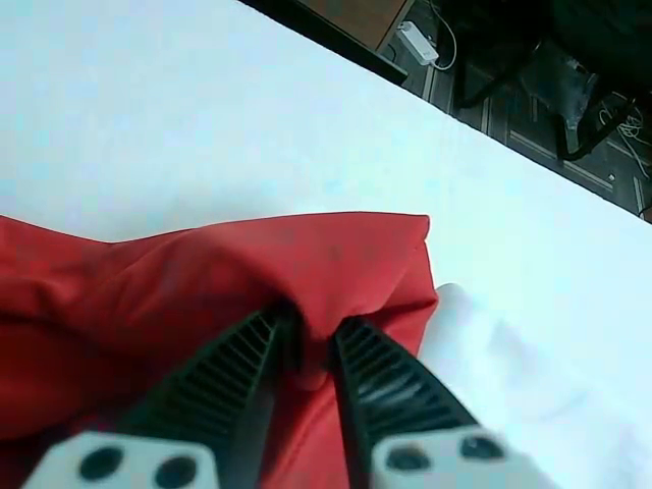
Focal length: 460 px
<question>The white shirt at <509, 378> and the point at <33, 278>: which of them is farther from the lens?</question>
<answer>white shirt at <509, 378></answer>
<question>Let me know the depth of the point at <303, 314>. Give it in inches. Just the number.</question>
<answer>5.1</answer>
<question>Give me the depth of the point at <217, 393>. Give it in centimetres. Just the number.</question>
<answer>9.5</answer>
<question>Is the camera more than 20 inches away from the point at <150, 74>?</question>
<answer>no</answer>
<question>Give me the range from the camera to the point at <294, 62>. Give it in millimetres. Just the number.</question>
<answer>309</answer>
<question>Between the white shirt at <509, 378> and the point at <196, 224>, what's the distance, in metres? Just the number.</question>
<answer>0.164</answer>
